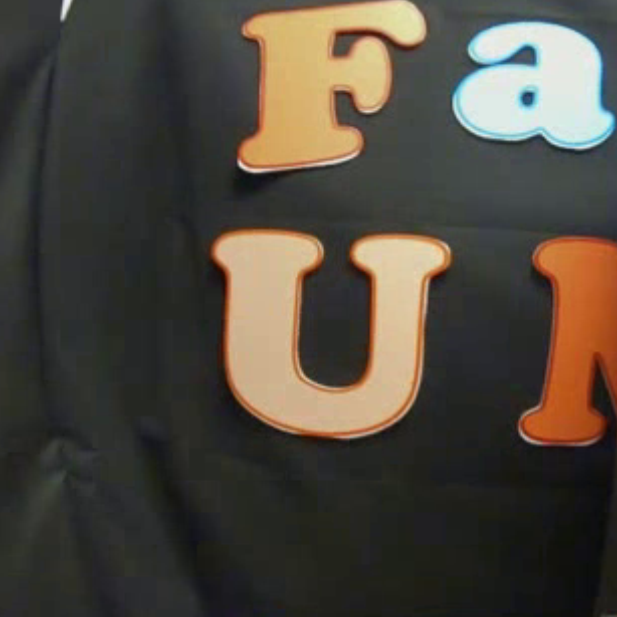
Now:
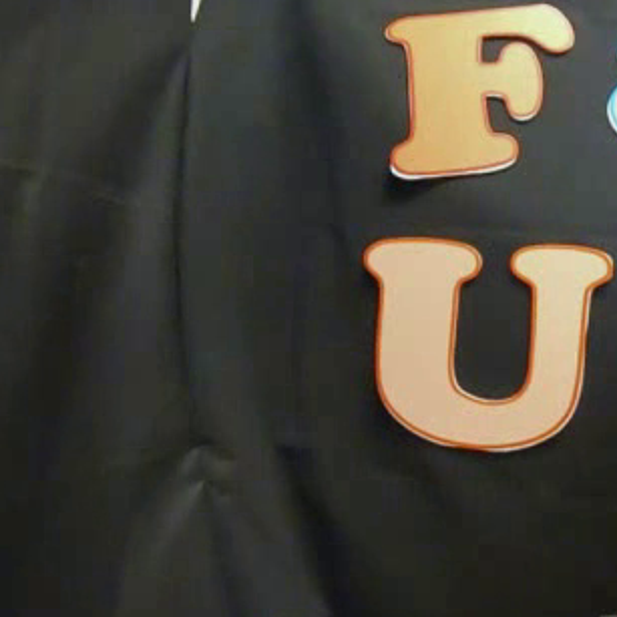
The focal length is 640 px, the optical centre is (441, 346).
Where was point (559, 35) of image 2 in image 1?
[411, 28]
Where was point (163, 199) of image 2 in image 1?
[24, 196]
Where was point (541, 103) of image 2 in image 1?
[388, 96]
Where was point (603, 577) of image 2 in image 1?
[448, 563]
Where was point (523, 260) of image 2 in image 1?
[363, 250]
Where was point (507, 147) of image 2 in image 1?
[351, 140]
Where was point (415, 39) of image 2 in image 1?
[270, 34]
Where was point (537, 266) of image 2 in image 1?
[376, 255]
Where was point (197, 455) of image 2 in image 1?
[58, 446]
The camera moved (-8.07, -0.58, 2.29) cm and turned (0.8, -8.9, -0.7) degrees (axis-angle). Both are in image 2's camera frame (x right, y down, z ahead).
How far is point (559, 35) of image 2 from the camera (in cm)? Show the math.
In image 1: (411, 28)
Lens distortion: too large to triangulate
Depth: about 84.8 cm
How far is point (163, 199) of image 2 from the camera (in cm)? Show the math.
In image 1: (24, 196)
Lens distortion: too large to triangulate
Depth: about 82.0 cm
